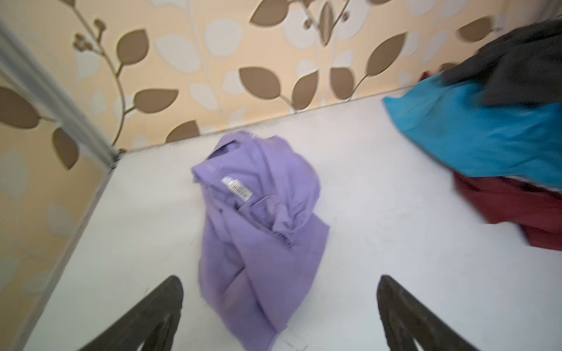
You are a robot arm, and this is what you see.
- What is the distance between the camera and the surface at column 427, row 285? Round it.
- 0.24 m.
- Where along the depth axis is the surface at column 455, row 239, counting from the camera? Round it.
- 0.28 m.
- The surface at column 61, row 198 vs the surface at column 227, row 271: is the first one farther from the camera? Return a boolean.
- True
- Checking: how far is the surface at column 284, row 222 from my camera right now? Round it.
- 0.28 m.
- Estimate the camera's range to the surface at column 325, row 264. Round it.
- 0.27 m.
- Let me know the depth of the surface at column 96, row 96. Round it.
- 0.43 m.
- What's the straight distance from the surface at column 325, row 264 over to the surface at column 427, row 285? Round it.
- 0.12 m.
